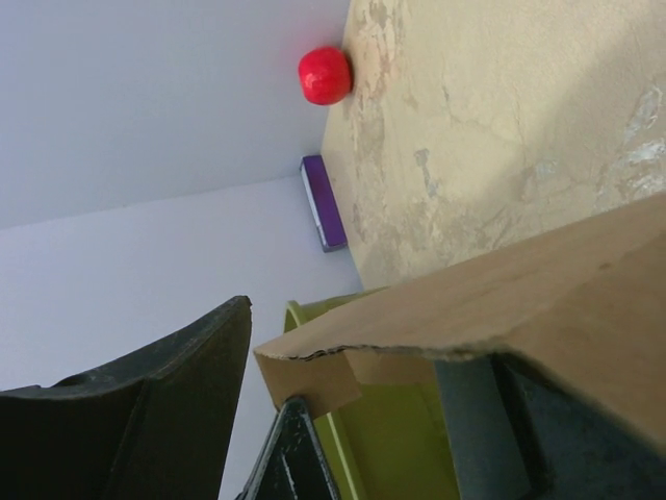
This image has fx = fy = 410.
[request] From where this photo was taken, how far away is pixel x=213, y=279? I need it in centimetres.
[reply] Approx. 75.8 centimetres
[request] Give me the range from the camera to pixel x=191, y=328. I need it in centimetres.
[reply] Approx. 11.0 centimetres
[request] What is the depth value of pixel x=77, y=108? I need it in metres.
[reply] Approx. 0.542 metres
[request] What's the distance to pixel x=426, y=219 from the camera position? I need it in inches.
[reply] Approx. 18.7 inches
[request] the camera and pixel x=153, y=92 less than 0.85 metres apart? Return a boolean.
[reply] True
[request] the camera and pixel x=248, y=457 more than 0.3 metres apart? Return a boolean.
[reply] True
